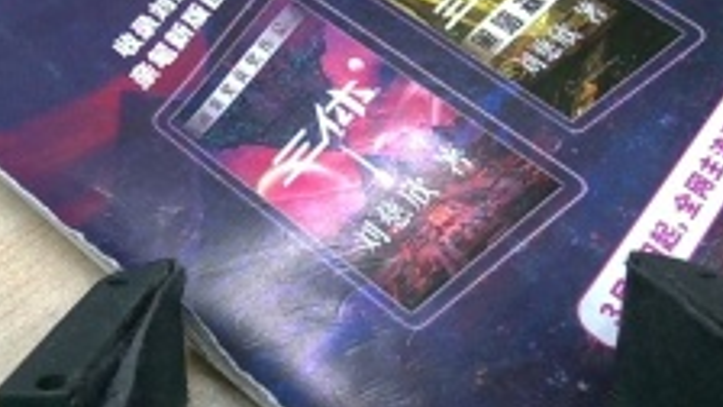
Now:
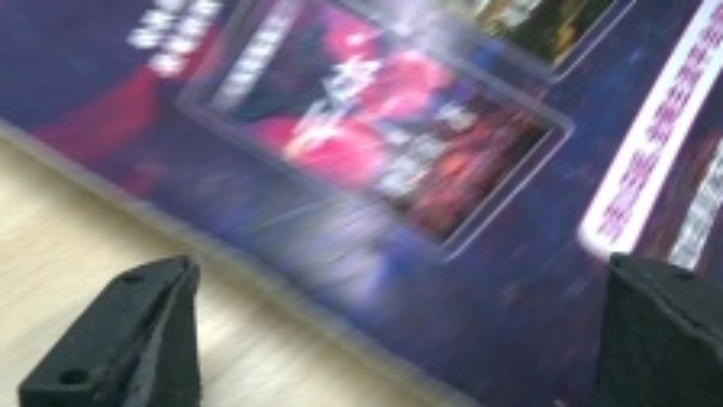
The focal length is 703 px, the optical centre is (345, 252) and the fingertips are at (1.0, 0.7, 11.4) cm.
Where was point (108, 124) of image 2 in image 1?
[67, 136]
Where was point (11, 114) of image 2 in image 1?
out of view
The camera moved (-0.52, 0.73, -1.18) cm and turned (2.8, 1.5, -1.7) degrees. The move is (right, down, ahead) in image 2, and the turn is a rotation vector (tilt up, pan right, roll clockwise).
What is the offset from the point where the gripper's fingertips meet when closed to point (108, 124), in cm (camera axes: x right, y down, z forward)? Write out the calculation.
In image 1: (67, 136)
Lens distortion: small
With the camera's turn undone = (67, 136) rotated by (-2.8, -1.5, 1.7) degrees = (51, 162)
Shift in x = 51 - 108 = -57 px
Pixels from centre = 51 - 345 = -294 px
Depth = (focal length · move right - pixels from centre · move ahead) / shift = (703 · (-0.52) - (-294) · (-1.18)) / (-57) = (-365.56 - 346.92) / (-57) = -712.48 / (-57) = 12.5 cm
Right of the camera = (x - centre x) · depth / focal length = (108 - 345) · 12.5 / 703 = -4.2 cm
Down from the camera = (y - centre y) · depth / focal length = (124 - 252) · 12.5 / 703 = -2.3 cm
Offset = (right, down, depth) - fingertips = (-4.2, -2.3, 12.5) - (1.0, 0.7, 11.4) = (-5.2, -3.0, 1.1) cm
Would the fingertips close on that exact spot? no
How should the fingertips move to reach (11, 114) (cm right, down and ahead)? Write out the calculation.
In image 1: out of view, so can't triangulate
Depth by eye ≈ 12.9 cm
Right of the camera = (x - centre x) · depth / focal length = (11 - 345) · 12.9 / 703 = -6.1 cm
Down from the camera = (y - centre y) · depth / focal length = (114 - 252) · 12.9 / 703 = -2.5 cm
Offset = (right, down, depth) - fingertips = (-6.1, -2.5, 12.9) - (1.0, 0.7, 11.4) = (-7.1, -3.2, 1.5) cm
Would the fingertips close on that exact spot? no
